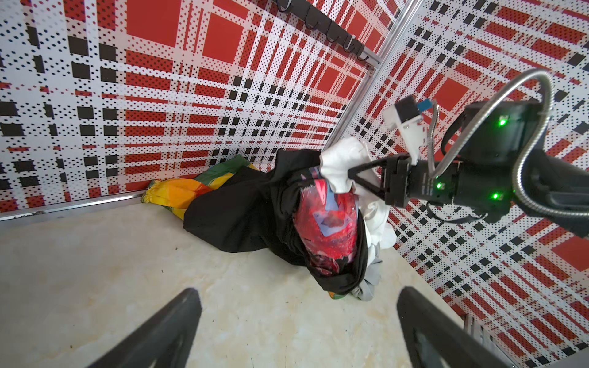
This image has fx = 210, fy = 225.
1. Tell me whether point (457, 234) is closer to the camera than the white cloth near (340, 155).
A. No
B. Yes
A
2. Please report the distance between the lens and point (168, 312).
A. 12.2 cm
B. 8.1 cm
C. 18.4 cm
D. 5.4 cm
B
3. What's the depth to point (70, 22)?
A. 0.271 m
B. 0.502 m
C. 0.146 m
A
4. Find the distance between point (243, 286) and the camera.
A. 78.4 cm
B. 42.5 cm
B
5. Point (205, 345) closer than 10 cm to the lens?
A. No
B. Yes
A
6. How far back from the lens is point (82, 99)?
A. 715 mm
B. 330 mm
B
